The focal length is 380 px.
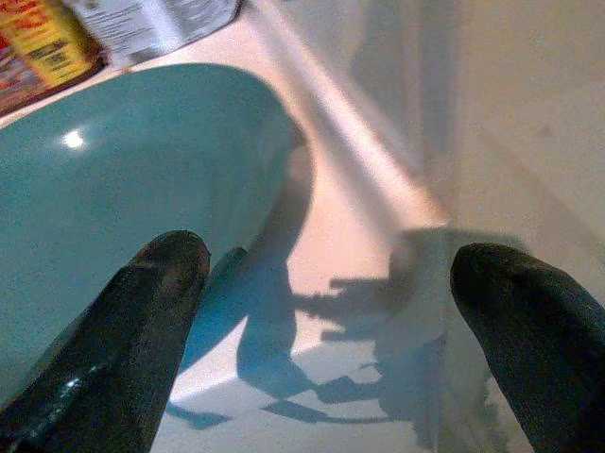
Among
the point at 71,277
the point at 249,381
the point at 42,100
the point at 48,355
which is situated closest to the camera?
the point at 48,355

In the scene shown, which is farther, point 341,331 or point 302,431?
point 302,431

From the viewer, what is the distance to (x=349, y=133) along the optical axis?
0.510ft

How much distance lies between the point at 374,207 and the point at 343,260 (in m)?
0.024

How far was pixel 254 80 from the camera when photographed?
19.7 cm

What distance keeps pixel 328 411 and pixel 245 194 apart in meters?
0.122

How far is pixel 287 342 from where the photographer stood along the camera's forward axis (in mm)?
134

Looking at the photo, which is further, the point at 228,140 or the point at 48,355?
the point at 228,140

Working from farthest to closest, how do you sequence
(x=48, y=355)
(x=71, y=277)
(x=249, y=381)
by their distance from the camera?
(x=71, y=277), (x=249, y=381), (x=48, y=355)

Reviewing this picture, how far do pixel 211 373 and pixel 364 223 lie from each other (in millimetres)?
79

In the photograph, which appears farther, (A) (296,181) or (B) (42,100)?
(B) (42,100)

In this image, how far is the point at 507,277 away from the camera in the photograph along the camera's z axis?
0.078 meters

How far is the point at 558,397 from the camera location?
0.065 metres

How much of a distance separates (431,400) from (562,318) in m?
0.166

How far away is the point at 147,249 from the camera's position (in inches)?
3.41

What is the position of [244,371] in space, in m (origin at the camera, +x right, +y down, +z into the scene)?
(-0.020, 0.051, 0.131)

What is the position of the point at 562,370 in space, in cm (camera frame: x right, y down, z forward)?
(4.3, 2.4, 6.3)

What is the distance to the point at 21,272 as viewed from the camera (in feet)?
0.613

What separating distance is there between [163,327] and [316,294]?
0.078 metres

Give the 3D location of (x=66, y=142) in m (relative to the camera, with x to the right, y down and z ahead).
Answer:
(-0.152, -0.053, 0.244)

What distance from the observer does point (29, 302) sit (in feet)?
0.559

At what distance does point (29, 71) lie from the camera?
0.360 m

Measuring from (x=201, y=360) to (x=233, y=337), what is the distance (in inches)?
0.53
